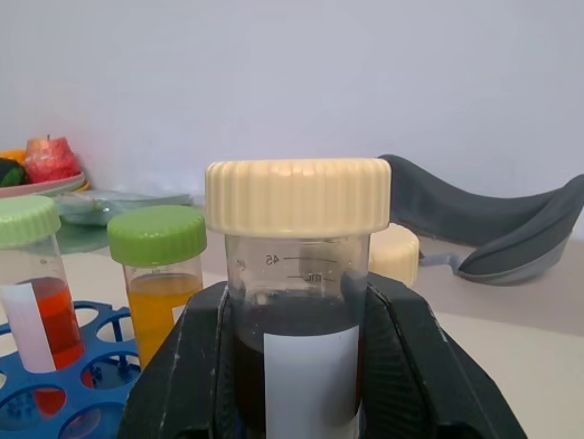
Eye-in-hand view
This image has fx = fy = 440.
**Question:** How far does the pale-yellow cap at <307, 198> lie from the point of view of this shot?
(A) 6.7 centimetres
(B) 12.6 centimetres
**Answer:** (A)

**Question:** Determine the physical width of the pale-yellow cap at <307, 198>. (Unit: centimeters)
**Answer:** 1.2 centimetres

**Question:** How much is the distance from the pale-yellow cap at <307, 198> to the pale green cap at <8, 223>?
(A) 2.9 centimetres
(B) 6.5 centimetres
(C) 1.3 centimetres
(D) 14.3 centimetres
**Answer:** (D)

